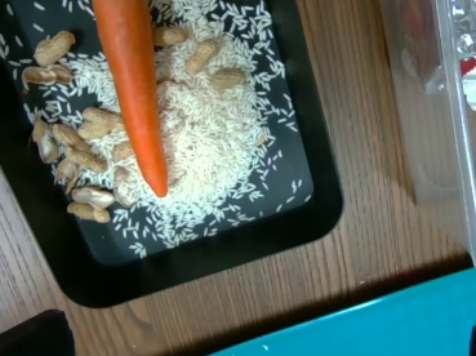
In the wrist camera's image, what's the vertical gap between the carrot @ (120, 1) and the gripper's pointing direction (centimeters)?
That's 6.2 cm up, gripper frame.
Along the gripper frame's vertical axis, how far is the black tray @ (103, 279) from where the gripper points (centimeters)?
Move the gripper 11.4 cm down.
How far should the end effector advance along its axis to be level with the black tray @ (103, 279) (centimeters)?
Roughly 16.1 cm.
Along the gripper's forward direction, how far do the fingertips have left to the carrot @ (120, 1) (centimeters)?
About 17.8 cm.
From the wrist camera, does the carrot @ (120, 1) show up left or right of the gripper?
Hmm, left.
